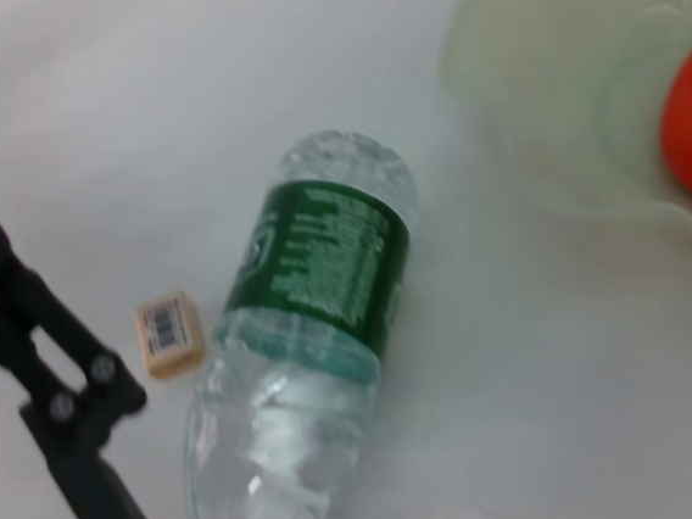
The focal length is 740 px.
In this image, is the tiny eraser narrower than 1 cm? No.
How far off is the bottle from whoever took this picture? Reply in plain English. Roughly 22.6 cm from the viewpoint.
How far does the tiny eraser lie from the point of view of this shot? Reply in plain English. Approximately 30.2 cm.
